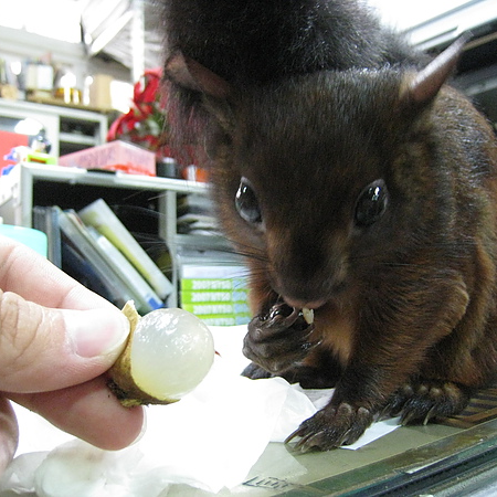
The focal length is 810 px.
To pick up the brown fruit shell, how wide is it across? 2.3 cm
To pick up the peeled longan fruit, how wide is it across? 2.3 cm
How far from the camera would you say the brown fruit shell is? 18.2 cm
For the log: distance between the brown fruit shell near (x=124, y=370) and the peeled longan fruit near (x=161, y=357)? 1.1 cm
